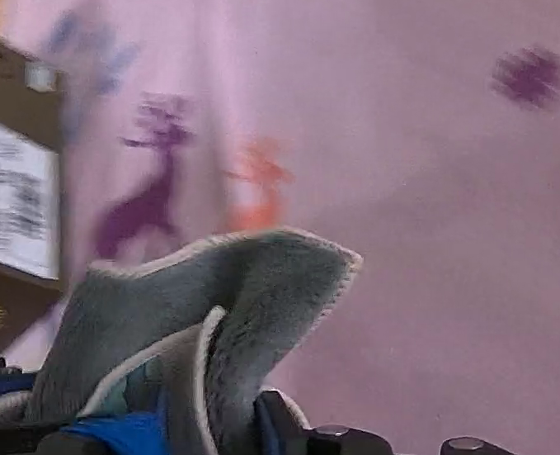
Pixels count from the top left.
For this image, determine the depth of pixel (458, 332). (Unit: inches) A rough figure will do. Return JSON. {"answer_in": 7}
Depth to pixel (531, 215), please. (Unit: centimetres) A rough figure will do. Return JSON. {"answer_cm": 17}
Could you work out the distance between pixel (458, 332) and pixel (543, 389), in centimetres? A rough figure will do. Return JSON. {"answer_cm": 3}
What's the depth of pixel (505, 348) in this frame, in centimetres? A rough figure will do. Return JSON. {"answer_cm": 16}
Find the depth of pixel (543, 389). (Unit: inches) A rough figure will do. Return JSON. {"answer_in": 6}
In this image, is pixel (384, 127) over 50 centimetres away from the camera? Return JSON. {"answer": false}
